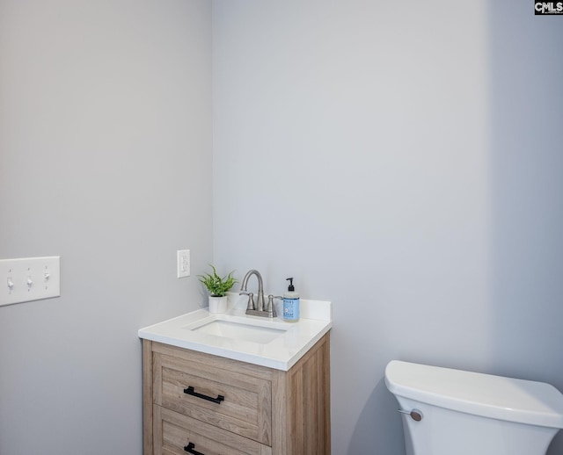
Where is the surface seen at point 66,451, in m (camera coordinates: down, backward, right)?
(0.70, -1.00, -0.67)

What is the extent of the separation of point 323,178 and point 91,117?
34.4 inches

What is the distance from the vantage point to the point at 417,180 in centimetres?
119

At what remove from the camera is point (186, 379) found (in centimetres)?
113

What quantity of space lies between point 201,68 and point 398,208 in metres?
1.14

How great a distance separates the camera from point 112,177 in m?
1.14

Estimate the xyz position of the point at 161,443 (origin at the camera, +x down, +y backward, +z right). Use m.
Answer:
(0.80, -1.19, -0.45)

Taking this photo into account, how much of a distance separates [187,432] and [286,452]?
40 centimetres

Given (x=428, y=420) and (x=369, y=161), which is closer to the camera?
(x=428, y=420)

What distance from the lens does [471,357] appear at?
111 centimetres

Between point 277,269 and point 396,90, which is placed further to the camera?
point 277,269

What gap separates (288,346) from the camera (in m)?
1.05

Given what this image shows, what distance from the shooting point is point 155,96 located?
4.26 feet

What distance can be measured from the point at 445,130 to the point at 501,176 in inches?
9.7

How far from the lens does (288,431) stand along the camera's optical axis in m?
0.95

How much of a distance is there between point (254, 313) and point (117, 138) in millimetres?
887

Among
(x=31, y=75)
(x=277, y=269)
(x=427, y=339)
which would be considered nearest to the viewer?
(x=31, y=75)

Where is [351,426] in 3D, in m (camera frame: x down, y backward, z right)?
(0.80, -1.28, 0.28)

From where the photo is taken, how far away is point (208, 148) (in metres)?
1.59

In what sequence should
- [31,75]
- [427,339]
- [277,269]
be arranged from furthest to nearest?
[277,269] > [427,339] > [31,75]

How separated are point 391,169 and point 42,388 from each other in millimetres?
1358

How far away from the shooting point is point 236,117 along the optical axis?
1.55 m

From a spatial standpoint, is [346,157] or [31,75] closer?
[31,75]
